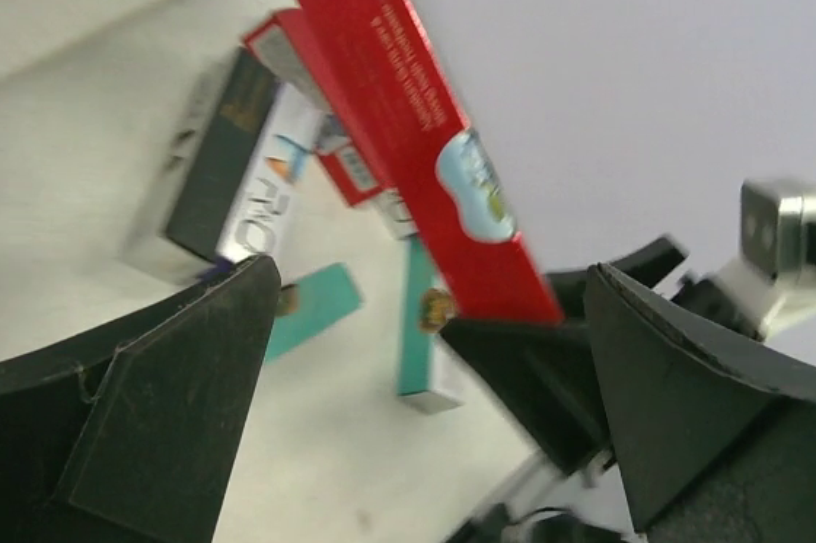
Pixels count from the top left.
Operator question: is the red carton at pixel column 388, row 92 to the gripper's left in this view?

Yes.

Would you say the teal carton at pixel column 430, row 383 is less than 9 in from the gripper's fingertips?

No.

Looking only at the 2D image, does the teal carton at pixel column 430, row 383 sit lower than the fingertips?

Yes.

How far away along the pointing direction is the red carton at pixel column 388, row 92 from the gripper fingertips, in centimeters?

10.6 cm.

